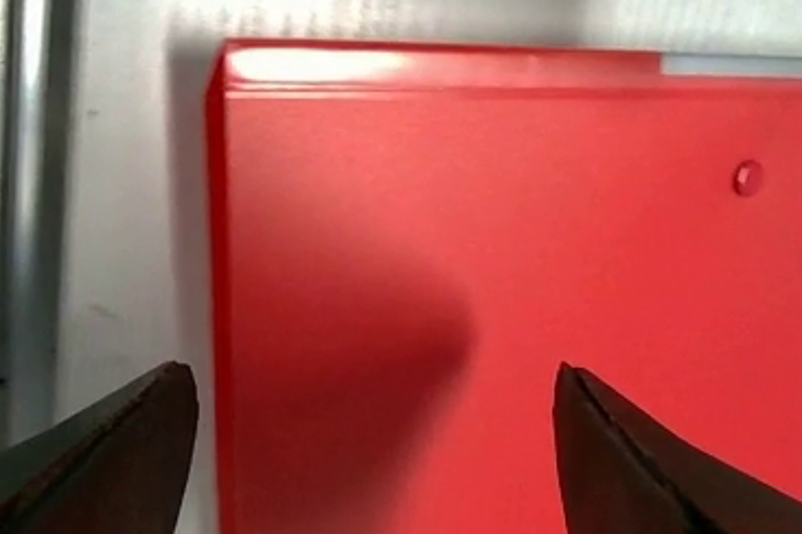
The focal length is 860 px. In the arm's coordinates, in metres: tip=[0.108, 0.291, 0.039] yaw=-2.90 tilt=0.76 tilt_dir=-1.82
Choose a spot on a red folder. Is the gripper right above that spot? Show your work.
Red folder: at (671, 298)
Spot straight below the gripper: (347, 367)
Gap right in the picture ≈ 0.075 m
Gap up in the picture ≈ 0.006 m
Picture right, in the arm's axes = (cos(yaw), sin(yaw)) = (cos(-2.90), sin(-2.90)) = (-0.971, -0.239)
Picture up, in the arm's axes = (-sin(yaw), cos(yaw)) = (0.239, -0.971)
Move = gap right · picture right + gap up · picture up = 0.075 · (-0.971, -0.239) + 0.006 · (0.239, -0.971) = (-0.071, -0.024) m
New position = tip + move = (0.108, 0.291) + (-0.071, -0.024) = (0.037, 0.267) m
Length of the move = √((-0.071)² + (-0.024)²) = 0.075 m
Lined up (within 0.02 m)? 0.075 ≥ 0.02, so no
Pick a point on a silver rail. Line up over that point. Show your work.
Silver rail: at (36, 84)
Spot straight below the gripper: (347, 367)
Gap right in the picture ≈ -0.049 m
Gap up in the picture ≈ 0.051 m
Picture right, in the arm's axes = (cos(yaw), sin(yaw)) = (cos(-2.90), sin(-2.90)) = (-0.971, -0.239)
Picture up, in the arm's axes = (-sin(yaw), cos(yaw)) = (0.239, -0.971)
Move = gap right · picture right + gap up · picture up = -0.049 · (-0.971, -0.239) + 0.051 · (0.239, -0.971) = (0.060, -0.038) m
New position = tip + move = (0.108, 0.291) + (0.060, -0.038) = (0.168, 0.253) m
Length of the move = √(0.060² + (-0.038)²) = 0.071 m
Lined up before moving (within 0.02 m)? 0.071 ≥ 0.02, so no
